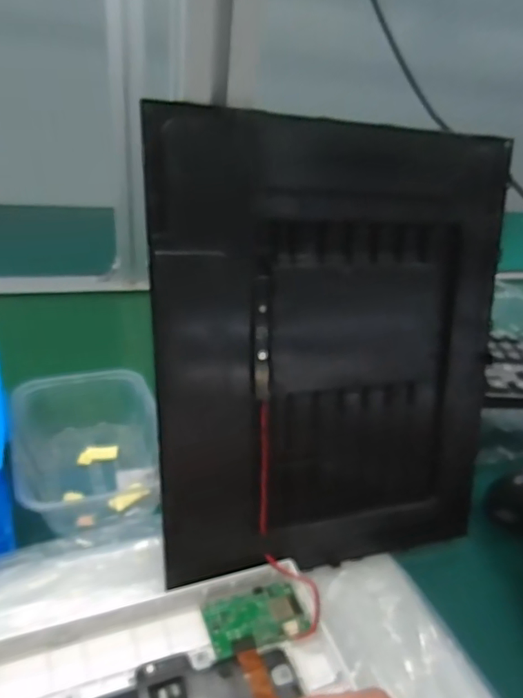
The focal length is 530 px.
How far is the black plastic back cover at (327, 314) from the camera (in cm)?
34.8
